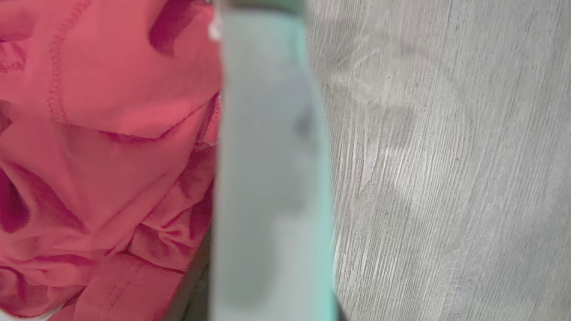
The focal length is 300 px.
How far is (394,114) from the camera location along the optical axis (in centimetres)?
34.7

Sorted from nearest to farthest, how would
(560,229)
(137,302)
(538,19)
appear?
1. (137,302)
2. (538,19)
3. (560,229)

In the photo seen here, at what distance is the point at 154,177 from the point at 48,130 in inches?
1.80

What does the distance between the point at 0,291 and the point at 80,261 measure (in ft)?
0.17

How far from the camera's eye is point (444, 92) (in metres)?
0.34

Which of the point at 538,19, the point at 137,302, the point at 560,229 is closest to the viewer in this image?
the point at 137,302

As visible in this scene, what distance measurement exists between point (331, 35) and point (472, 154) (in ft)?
0.68

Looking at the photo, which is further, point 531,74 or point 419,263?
point 419,263

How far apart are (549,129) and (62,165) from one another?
0.45 m

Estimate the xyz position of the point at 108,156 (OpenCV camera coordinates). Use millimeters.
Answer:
(-73, -1, 113)

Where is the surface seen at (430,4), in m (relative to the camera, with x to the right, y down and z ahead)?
(0.154, -0.166, 0.320)

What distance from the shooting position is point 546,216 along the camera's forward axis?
14.73 inches

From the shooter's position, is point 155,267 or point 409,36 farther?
point 409,36

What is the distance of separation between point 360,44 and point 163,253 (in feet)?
0.96

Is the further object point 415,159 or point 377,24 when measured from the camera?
point 415,159

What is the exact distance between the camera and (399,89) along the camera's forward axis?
0.34 metres

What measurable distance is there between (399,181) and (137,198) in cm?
31.0

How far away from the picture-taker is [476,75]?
13.27 inches

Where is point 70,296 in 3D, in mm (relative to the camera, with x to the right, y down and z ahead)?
(-114, 73, 146)

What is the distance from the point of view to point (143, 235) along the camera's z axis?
14.1 centimetres

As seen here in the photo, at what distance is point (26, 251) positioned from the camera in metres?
0.12

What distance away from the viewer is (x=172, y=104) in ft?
0.35

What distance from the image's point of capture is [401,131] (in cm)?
35.2
